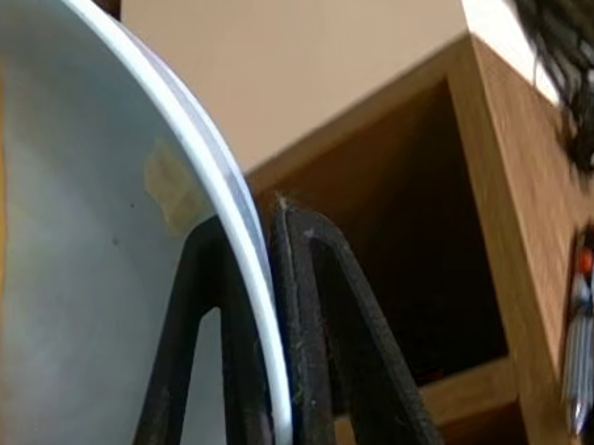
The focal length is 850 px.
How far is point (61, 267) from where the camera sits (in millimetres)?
139

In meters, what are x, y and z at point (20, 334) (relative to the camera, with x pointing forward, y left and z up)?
(0.142, 0.048, -0.019)

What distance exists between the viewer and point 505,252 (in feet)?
1.252

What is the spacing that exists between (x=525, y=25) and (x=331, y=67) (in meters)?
0.115

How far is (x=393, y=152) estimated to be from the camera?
510 mm

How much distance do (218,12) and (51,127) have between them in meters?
0.571

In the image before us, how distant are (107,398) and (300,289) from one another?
5.9cm

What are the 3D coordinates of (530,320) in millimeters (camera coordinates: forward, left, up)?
(362, -94, -41)

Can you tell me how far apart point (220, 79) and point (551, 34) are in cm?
24.6

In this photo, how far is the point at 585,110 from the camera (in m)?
0.482

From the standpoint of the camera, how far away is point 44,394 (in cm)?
14.3

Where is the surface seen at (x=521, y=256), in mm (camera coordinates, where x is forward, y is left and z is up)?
(375, -94, -15)

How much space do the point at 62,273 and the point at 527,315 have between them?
26.3 cm

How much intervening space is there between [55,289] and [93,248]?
0.035ft

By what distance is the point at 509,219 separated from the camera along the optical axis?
38.6cm

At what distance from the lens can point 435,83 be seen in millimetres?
460

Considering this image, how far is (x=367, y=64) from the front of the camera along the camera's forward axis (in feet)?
1.692

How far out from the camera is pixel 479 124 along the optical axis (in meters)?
0.419
